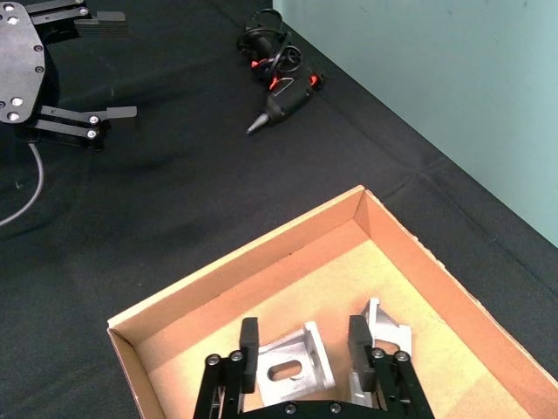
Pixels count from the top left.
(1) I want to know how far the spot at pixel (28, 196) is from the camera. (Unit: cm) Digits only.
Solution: 29.8
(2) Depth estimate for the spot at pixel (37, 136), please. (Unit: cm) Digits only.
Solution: 22.0
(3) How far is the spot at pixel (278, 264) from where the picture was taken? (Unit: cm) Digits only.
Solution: 28.0
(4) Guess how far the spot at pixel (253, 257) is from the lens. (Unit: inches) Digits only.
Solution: 9.9
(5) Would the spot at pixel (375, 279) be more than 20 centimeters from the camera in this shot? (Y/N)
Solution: Y
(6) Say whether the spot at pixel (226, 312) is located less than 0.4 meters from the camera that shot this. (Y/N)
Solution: Y
